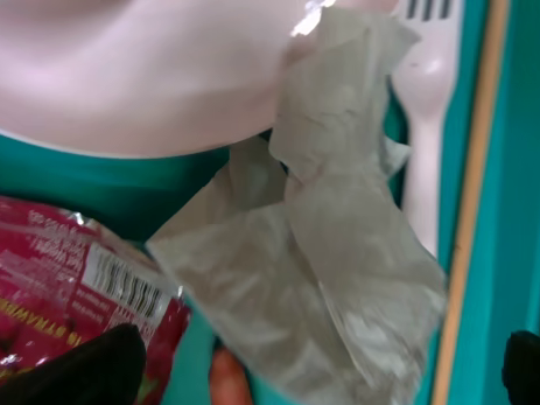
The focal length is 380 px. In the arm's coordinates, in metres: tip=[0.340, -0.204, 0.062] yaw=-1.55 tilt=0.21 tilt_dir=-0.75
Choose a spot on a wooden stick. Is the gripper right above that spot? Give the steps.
Wooden stick: pixel (491, 57)
Spot straight below the gripper: (319, 335)
Error right in the image ≈ 0.070 m
Error up in the image ≈ 0.075 m
Image right, in the arm's axes = (cos(yaw), sin(yaw)) = (cos(-1.55), sin(-1.55)) = (0.021, -1.000)
Image up, in the arm's axes = (-sin(yaw), cos(yaw)) = (1.000, 0.021)
Move = error right × image right + error up × image up = 0.070 × (0.021, -1.000) + 0.075 × (1.000, 0.021) = (0.076, -0.068) m
Goal = tip + move = (0.340, -0.204) + (0.076, -0.068) = (0.416, -0.272) m
Distance to move = √(0.076² + (-0.068)²) = 0.102 m
Lined up (within 0.02 m)? 0.102 ≥ 0.02, so no
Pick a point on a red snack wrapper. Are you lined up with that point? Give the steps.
Red snack wrapper: pixel (56, 281)
Spot straight below the gripper: (319, 335)
Error right in the image ≈ -0.088 m
Error up in the image ≈ -0.004 m
Image right, in the arm's axes = (cos(yaw), sin(yaw)) = (cos(-1.55), sin(-1.55)) = (0.021, -1.000)
Image up, in the arm's axes = (-sin(yaw), cos(yaw)) = (1.000, 0.021)
Move = error right × image right + error up × image up = -0.088 × (0.021, -1.000) + (-0.004) × (1.000, 0.021) = (-0.006, 0.088) m
Goal = tip + move = (0.340, -0.204) + (-0.006, 0.088) = (0.334, -0.116) m
Distance to move = √((-0.006)² + 0.088²) = 0.088 m
Lined up (within 0.02 m)? 0.088 ≥ 0.02, so no
